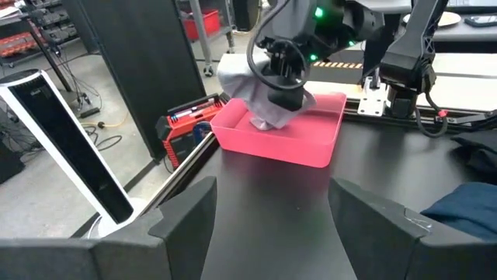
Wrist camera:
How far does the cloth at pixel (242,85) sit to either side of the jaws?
Left 27 mm.
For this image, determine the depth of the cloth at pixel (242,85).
477 mm.
